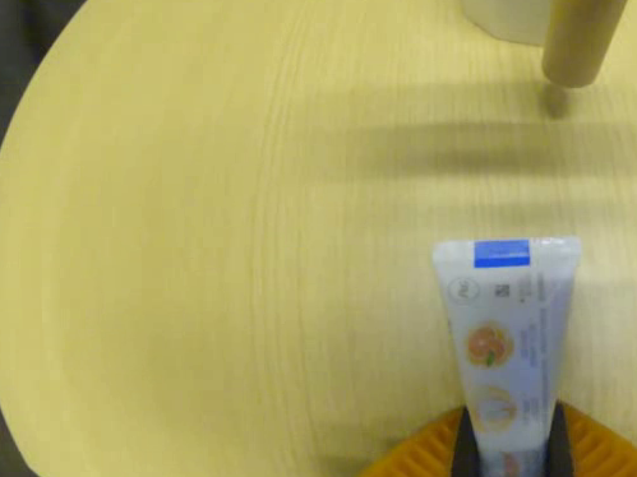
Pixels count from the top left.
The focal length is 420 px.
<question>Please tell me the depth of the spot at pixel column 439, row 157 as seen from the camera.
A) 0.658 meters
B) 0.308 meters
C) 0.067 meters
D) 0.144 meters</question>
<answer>D</answer>
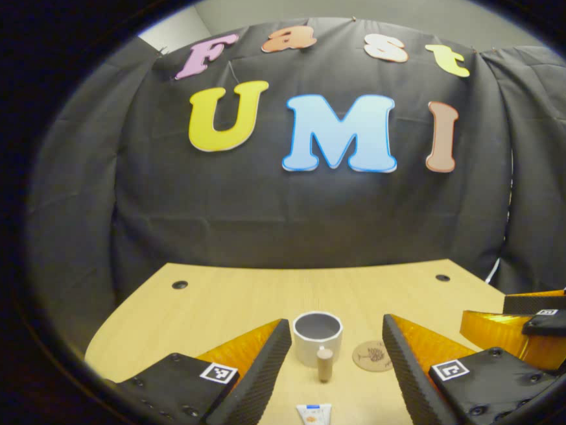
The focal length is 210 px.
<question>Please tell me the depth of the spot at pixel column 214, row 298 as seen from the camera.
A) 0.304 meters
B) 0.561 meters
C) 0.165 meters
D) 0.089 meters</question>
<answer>B</answer>
